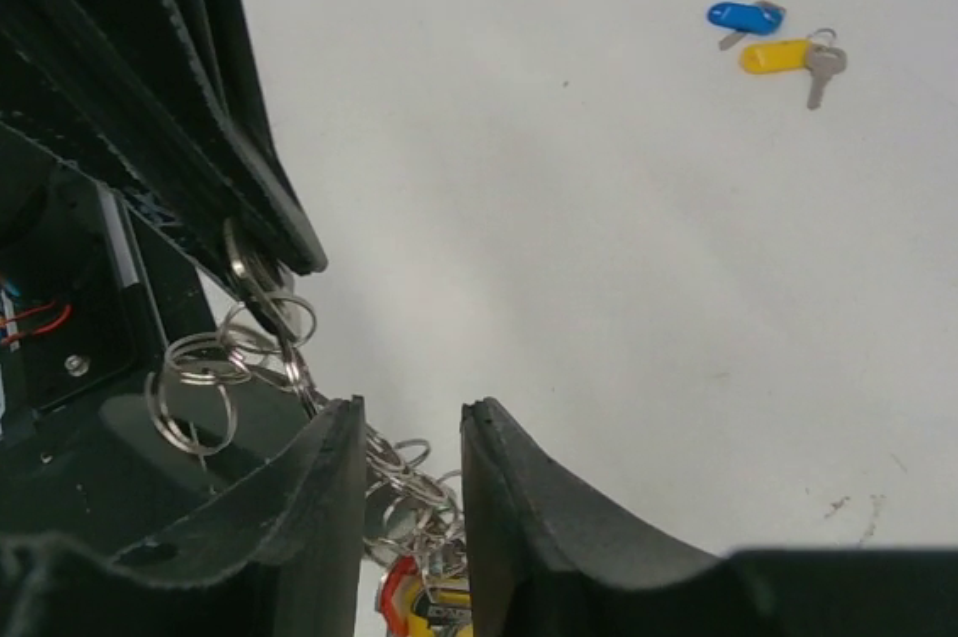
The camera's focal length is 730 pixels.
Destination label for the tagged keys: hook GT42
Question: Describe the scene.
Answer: Dark gripper jaws reach over a pale, plain surface, with black machinery on the left. A tangle of silvery metal rings hangs from the machinery down to a red and yellow object at the bottom. Two keys with coloured tags lie at the top right.

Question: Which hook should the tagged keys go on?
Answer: They should go on hook GT42.

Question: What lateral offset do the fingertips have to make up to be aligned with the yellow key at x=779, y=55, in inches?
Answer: 9.1 in right.

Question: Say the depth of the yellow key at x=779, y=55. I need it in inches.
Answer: 18.3 in.

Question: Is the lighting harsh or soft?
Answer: Fairly soft and even.

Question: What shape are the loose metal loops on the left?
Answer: They are round rings.

